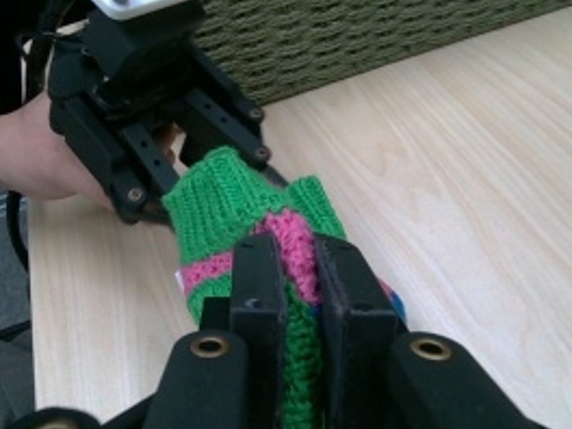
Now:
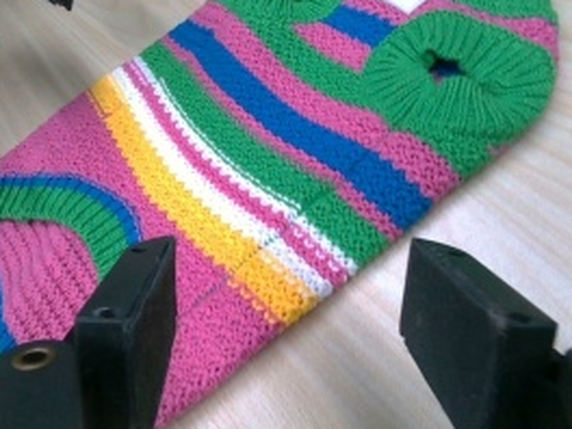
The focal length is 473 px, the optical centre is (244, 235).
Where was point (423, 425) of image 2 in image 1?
out of view
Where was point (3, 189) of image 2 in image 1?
hidden
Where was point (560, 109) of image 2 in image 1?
out of view
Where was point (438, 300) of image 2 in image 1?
on the gripper
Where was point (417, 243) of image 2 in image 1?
on the gripper
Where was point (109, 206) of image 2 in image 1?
hidden
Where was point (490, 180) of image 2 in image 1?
out of view
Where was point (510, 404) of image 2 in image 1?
on the gripper
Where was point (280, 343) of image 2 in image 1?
out of view
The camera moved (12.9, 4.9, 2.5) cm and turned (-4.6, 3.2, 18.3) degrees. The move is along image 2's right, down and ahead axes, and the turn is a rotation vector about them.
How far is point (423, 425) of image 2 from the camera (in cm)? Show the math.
Same point in image 1: out of view, so can't triangulate
Depth ≈ 13.2 cm
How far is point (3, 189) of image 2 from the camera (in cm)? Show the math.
Same point in image 1: hidden, so can't triangulate
Depth ≈ 22.1 cm
